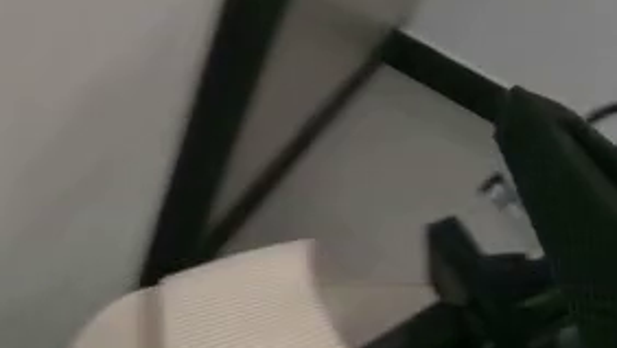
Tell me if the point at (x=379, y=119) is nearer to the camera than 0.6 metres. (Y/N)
N

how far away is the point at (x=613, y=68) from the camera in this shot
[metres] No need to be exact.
1.2

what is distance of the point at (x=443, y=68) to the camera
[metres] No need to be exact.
1.3

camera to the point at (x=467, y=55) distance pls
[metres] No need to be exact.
1.3

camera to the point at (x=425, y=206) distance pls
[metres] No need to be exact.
1.2

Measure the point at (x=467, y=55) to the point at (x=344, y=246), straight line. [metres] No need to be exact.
0.4

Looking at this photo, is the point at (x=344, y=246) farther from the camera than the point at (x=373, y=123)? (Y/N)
N

